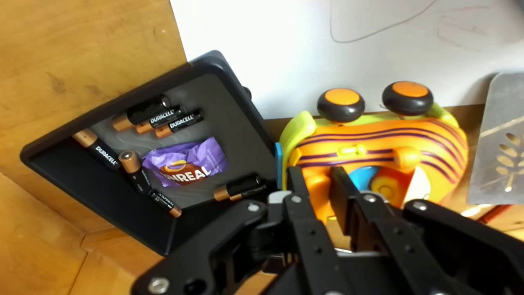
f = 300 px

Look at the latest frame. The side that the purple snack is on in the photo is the left.
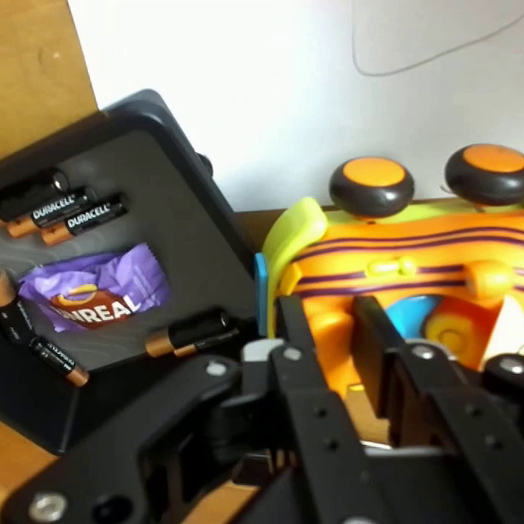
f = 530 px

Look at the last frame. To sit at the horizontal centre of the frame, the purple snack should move right.
